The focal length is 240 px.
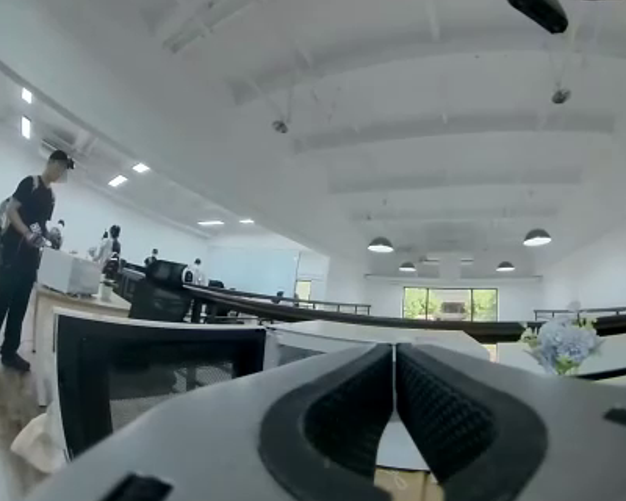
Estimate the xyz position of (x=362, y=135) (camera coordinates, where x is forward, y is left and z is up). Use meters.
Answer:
(3.464, -0.717, 1.854)

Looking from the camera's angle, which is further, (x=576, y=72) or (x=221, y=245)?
(x=221, y=245)

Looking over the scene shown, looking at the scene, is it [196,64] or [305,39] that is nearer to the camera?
[305,39]

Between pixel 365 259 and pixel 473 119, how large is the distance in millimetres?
4825

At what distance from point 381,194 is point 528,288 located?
5.043m

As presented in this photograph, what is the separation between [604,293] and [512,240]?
9.194ft

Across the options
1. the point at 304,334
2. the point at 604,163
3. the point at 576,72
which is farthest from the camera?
the point at 604,163

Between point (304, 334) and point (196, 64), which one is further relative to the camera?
point (196, 64)

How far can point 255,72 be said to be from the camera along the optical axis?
8.725 feet

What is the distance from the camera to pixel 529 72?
56.67 inches

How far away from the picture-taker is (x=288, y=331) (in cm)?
47.9

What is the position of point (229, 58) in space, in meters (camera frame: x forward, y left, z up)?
(2.467, 1.204, 2.291)

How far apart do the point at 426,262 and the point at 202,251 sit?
630.5 cm

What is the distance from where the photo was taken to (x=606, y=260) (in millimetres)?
2413

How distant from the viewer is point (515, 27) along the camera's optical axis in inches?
42.41

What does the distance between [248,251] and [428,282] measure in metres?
4.900

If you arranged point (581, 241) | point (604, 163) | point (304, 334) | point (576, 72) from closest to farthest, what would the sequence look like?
point (304, 334) → point (576, 72) → point (604, 163) → point (581, 241)

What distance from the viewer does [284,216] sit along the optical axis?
14.889ft

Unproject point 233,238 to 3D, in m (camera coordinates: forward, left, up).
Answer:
(6.744, 2.193, 0.300)

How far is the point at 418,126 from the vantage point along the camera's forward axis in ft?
9.795

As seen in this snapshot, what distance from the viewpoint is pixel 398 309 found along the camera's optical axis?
6.392 m

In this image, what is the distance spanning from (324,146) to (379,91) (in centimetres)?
143.9

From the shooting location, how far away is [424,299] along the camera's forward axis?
5.895m
